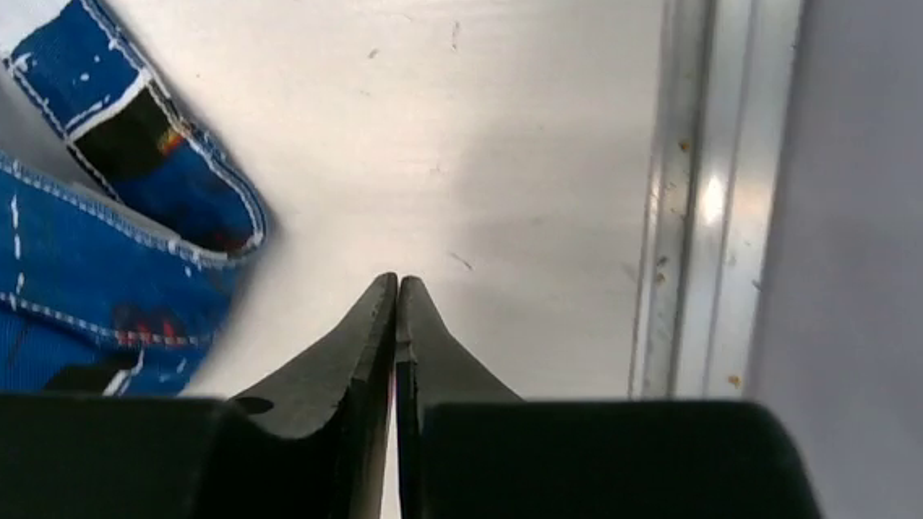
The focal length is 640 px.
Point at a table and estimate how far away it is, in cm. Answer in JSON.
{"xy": [440, 20], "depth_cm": 17.0}
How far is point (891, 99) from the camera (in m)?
0.148
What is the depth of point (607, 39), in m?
0.163
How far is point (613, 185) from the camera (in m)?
0.175
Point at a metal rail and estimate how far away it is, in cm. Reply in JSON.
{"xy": [706, 151], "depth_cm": 16.7}
